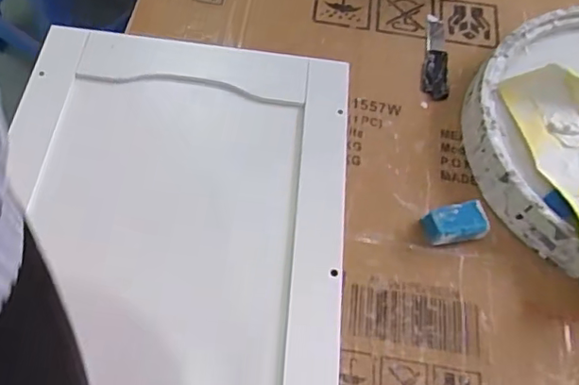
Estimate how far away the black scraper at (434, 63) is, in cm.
57.5
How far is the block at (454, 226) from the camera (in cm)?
47.1
